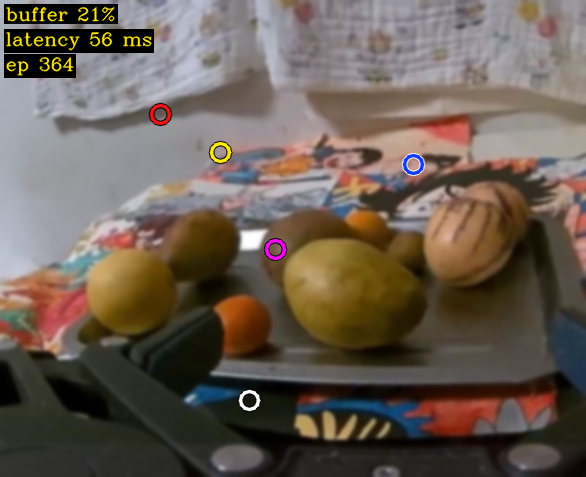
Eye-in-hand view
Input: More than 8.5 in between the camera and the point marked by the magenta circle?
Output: yes
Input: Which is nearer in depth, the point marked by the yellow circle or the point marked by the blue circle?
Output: point marked by the blue circle
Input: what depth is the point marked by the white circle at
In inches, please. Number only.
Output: 9.2
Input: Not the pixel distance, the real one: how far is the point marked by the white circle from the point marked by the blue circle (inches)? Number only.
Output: 15.8
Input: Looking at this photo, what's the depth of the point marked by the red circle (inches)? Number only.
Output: 31.5
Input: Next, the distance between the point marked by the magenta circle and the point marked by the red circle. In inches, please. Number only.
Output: 22.1
